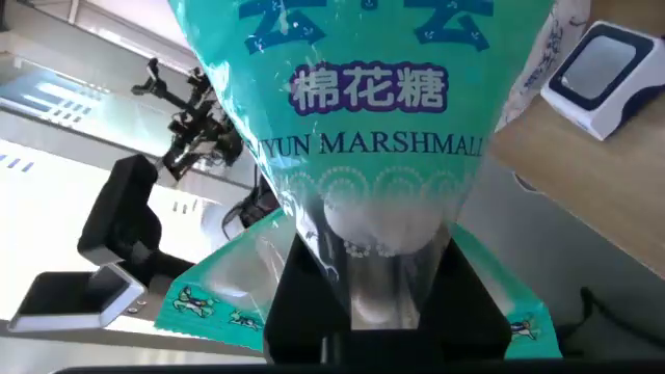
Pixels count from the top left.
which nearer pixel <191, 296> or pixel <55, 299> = pixel <191, 296>
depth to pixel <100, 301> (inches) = 10.2
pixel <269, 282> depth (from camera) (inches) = 3.9
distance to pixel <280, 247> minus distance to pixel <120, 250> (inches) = -5.7
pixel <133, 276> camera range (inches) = 10.2
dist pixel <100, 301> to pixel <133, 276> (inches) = 1.3
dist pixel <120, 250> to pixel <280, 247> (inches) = 7.9
